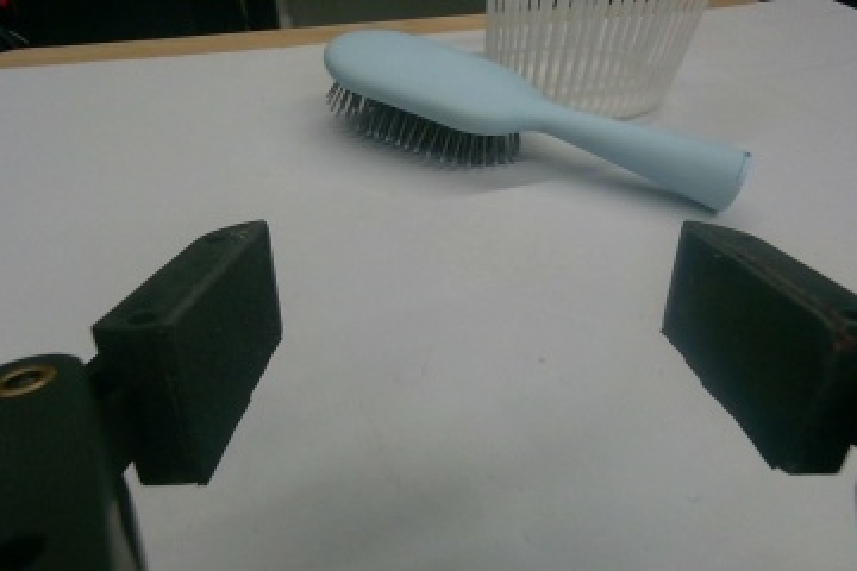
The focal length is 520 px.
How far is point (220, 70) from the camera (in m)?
0.347
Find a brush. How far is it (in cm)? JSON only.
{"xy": [424, 96], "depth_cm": 25.4}
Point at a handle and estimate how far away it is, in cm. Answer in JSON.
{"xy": [698, 167], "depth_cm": 24.7}
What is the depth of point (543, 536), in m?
0.141
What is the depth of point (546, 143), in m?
0.303
